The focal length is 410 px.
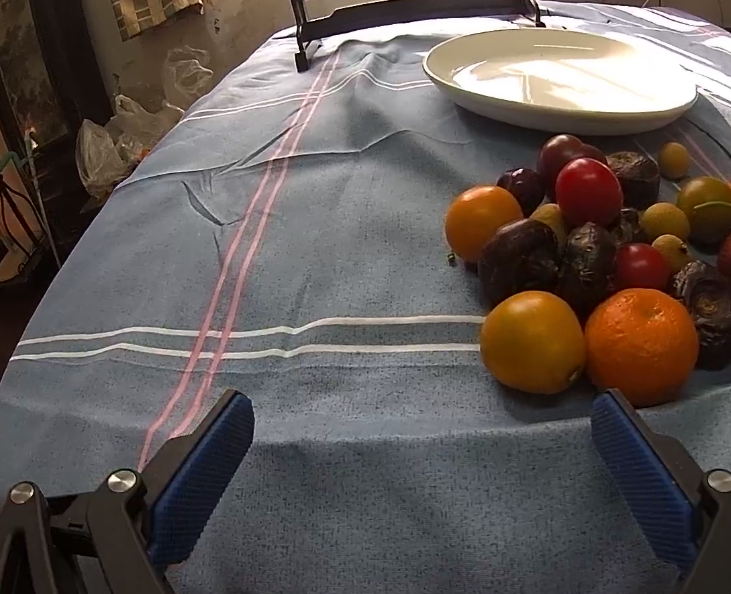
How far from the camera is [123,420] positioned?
6.61 inches

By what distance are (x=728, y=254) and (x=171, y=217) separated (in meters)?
0.354

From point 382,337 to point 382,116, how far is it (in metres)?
0.201

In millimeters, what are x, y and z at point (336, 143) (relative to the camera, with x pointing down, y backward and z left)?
(-120, -312, 25)

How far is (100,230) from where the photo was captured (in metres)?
0.299

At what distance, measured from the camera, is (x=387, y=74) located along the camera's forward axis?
0.409 m

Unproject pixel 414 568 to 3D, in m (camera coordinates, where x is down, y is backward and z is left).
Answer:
(0.080, -0.103, -0.012)

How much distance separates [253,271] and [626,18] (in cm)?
79.3

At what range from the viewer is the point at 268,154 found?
32.5 centimetres

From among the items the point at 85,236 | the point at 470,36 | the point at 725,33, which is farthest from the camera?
the point at 725,33

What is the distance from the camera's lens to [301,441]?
0.134 metres

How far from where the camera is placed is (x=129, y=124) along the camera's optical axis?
3.473 ft

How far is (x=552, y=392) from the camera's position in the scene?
13.3 cm

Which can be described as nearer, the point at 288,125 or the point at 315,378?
the point at 315,378

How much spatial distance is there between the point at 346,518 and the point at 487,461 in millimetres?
48

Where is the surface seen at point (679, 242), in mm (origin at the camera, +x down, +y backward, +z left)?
(-25, -151, -146)

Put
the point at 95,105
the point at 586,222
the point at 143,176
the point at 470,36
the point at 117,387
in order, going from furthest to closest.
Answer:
1. the point at 95,105
2. the point at 470,36
3. the point at 143,176
4. the point at 117,387
5. the point at 586,222

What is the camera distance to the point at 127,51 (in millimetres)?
1132

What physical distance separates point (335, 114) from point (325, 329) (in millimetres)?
242

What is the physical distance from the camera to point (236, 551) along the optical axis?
116mm

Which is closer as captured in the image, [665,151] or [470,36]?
[665,151]

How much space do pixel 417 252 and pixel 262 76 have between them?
42.2 cm

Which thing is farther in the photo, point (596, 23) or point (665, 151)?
point (596, 23)
